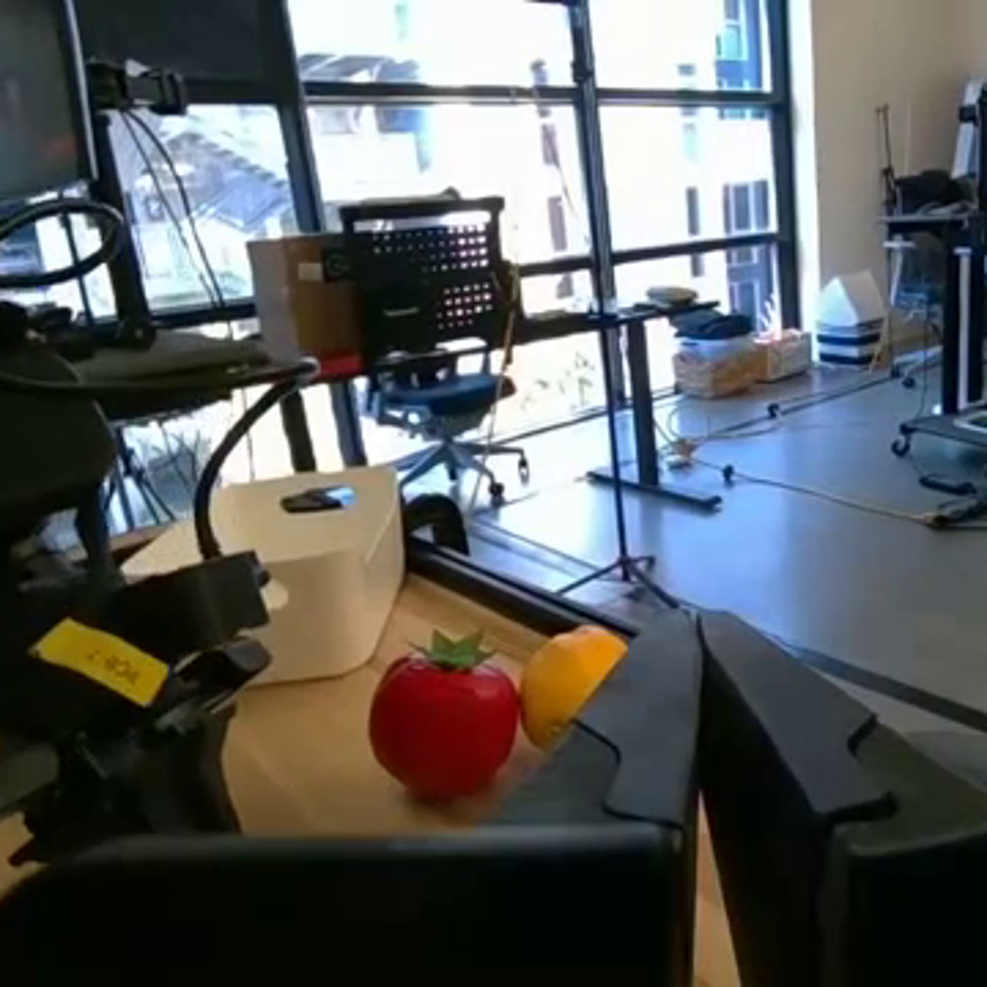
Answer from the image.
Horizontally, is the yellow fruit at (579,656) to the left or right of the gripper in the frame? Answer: left
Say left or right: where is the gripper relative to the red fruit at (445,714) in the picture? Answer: right
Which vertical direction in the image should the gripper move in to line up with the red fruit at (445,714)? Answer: down
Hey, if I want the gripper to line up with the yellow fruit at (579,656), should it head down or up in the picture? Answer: down
